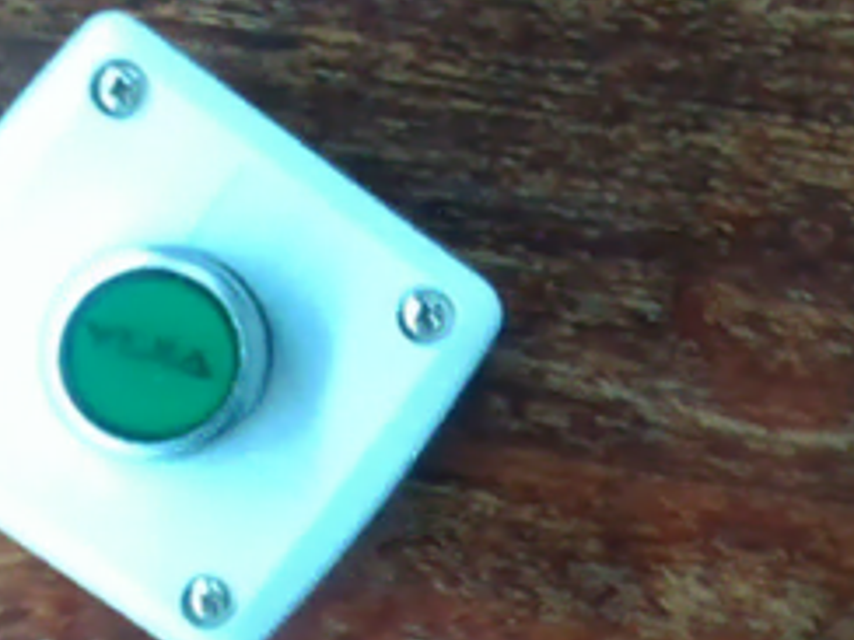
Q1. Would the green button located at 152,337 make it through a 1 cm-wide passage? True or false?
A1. False.

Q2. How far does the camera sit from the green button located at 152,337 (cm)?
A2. 21.0 cm.

